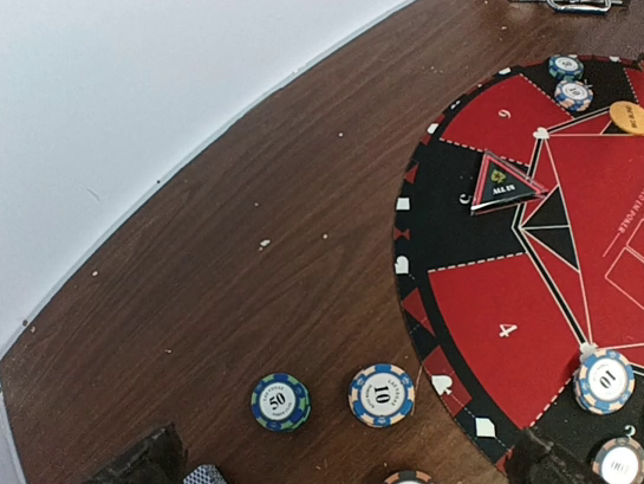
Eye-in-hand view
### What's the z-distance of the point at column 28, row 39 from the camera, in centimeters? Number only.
28.1

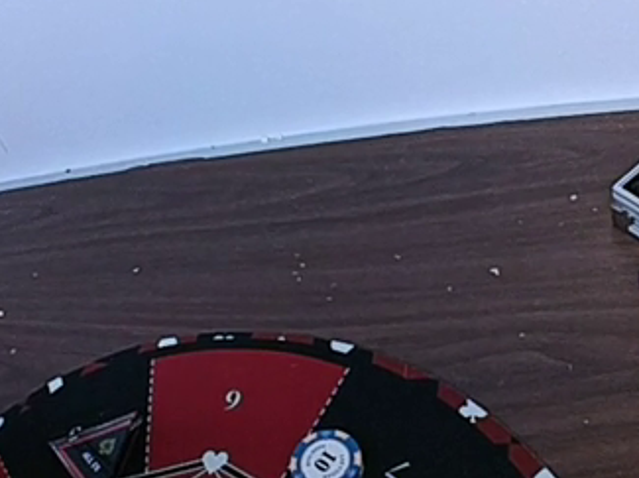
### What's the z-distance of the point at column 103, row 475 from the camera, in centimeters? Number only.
38.7

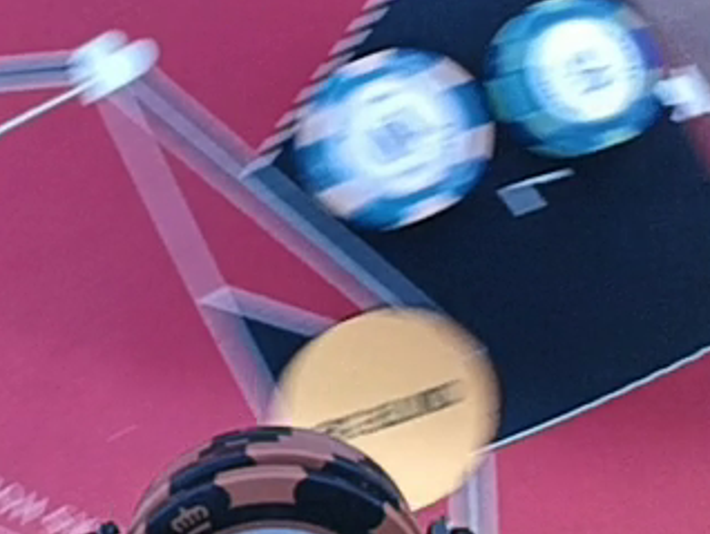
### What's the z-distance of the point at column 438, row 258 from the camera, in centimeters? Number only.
18.2

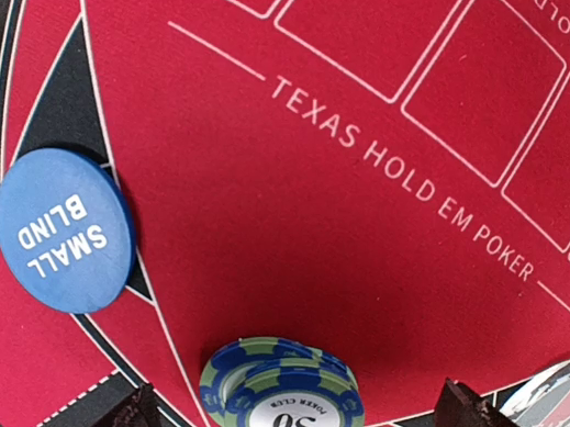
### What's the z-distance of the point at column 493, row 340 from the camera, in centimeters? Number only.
10.2

